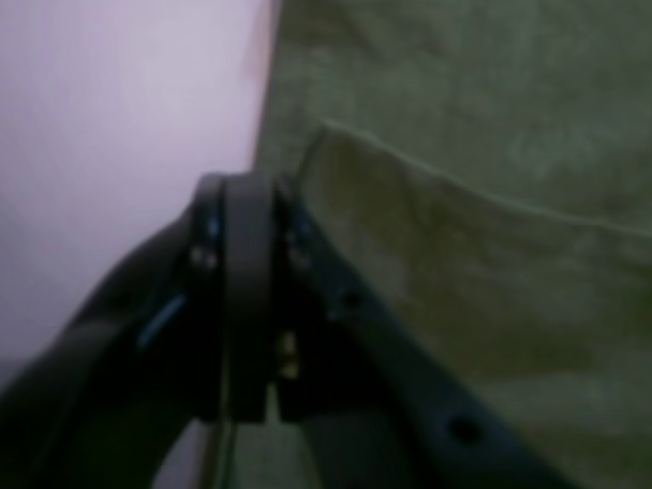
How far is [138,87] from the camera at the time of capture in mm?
166

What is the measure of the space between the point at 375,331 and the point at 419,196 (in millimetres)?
85

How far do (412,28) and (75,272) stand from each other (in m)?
0.122

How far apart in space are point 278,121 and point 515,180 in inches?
2.70

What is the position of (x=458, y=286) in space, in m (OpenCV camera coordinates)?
(0.034, 0.011, 0.158)

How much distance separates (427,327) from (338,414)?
0.246 ft

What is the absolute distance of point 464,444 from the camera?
0.066 meters

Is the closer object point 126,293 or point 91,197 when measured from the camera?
point 126,293

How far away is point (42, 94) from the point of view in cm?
16.4

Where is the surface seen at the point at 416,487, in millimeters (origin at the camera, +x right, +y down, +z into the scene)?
(9, 26, 64)

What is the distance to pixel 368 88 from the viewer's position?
172mm

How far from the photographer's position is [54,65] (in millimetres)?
165

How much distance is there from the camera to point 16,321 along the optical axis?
0.160 m

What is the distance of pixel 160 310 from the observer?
0.268 feet

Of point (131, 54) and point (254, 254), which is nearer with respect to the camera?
point (254, 254)

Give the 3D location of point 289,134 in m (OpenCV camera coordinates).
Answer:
(-0.011, -0.031, 0.166)

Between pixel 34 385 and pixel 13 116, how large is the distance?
0.128 m

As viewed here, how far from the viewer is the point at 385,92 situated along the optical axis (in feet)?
0.567

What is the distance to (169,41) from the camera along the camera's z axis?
16.7cm

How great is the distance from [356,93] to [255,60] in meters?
0.031

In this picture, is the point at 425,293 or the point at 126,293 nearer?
the point at 126,293
